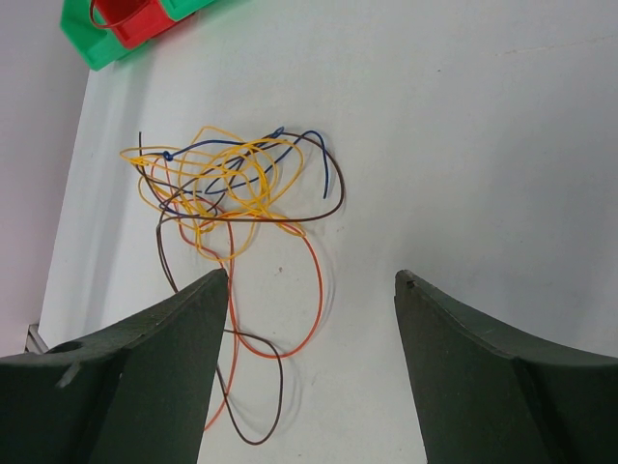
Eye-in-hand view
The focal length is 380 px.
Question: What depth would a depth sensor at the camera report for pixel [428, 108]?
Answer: 220 millimetres

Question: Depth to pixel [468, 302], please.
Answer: 190 millimetres

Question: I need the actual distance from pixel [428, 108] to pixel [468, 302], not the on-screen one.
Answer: 112 millimetres

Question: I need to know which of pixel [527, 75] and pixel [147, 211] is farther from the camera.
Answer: pixel [147, 211]

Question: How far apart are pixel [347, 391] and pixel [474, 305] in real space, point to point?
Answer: 95 millimetres

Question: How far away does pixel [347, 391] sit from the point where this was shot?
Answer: 230 millimetres

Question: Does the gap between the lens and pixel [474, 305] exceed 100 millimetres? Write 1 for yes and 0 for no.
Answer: 1

